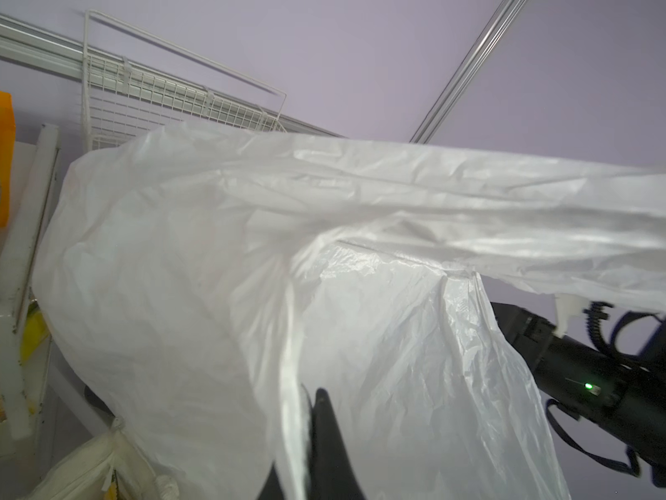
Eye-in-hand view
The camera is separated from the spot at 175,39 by 13.5 inches.
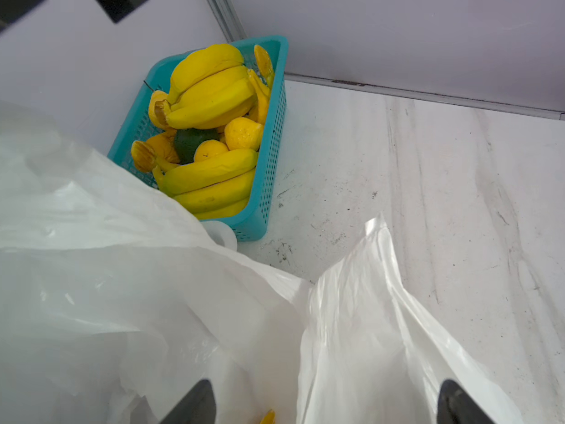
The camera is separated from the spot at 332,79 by 26.0 inches.
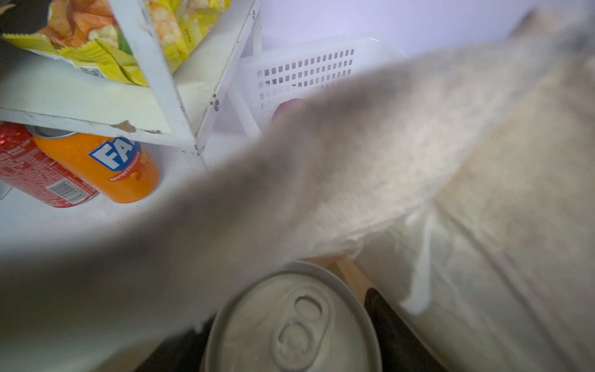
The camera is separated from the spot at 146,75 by 3.5 inches.
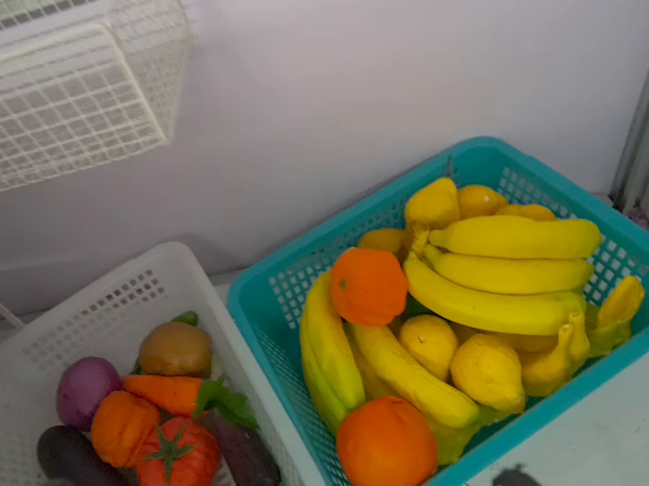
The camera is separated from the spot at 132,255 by 24.0 inches.
